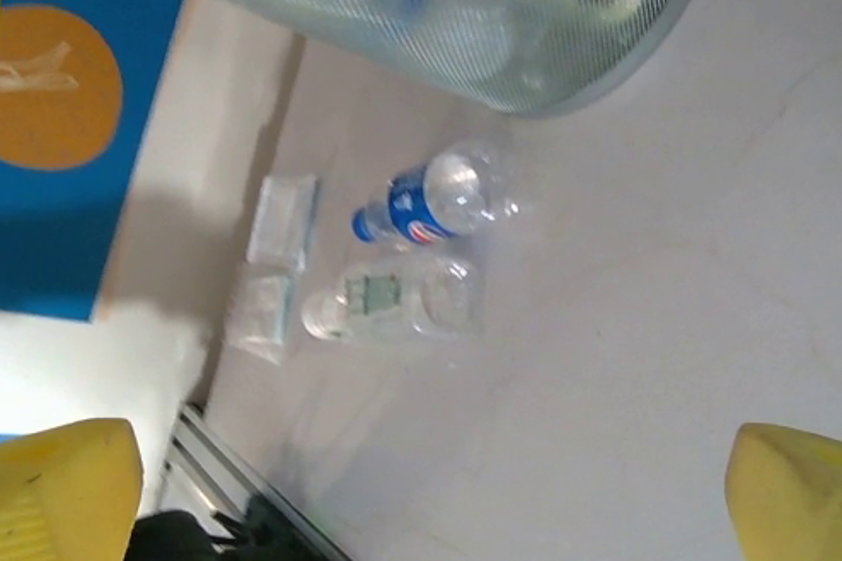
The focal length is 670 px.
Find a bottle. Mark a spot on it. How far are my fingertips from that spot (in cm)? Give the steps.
Where the fingertips would meet: at (434, 454), depth ~ 9.4 cm
Bottle: at (421, 295), depth ~ 43.0 cm
Forward = object depth - fingertip depth = 43.0 - 9.4 = 33.6 cm
Right of the fingertips ~ -0.3 cm
Down from the fingertips ~ 1.8 cm
Straight-line distance = sqrt(forward**2 + right**2 + down**2) = sqrt(33.6**2 + (-0.3)**2 + 1.8**2) = 33.6 cm
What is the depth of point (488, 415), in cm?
43.4
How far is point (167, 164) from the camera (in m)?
0.747
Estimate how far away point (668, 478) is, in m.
0.336
